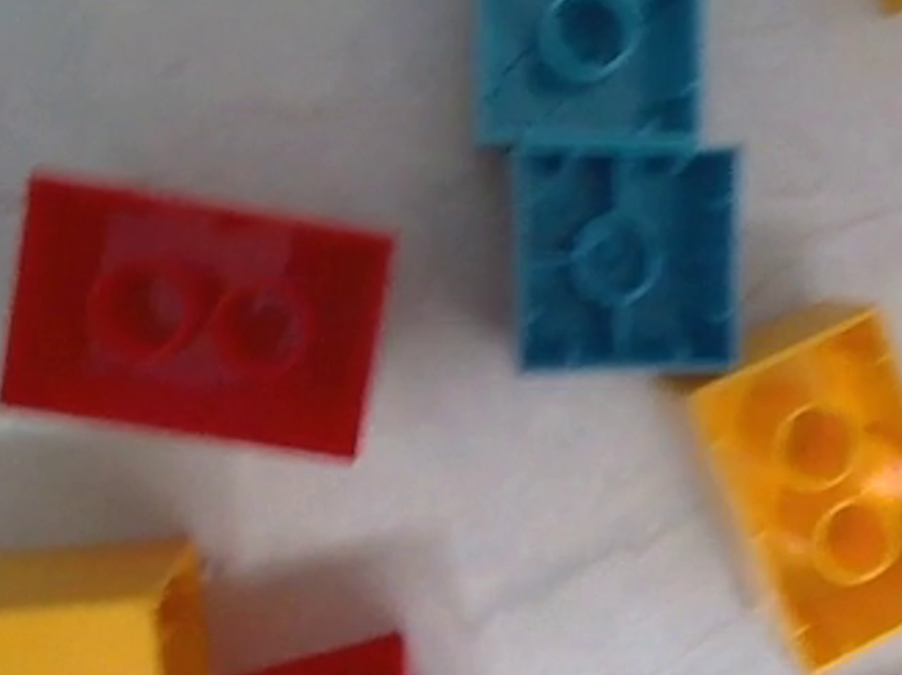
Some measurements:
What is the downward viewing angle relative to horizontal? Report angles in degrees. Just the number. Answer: 84
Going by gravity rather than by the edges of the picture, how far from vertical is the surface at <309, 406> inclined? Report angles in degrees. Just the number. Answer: 83
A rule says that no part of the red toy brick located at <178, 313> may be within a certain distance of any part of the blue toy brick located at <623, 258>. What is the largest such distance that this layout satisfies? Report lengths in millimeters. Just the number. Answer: 17
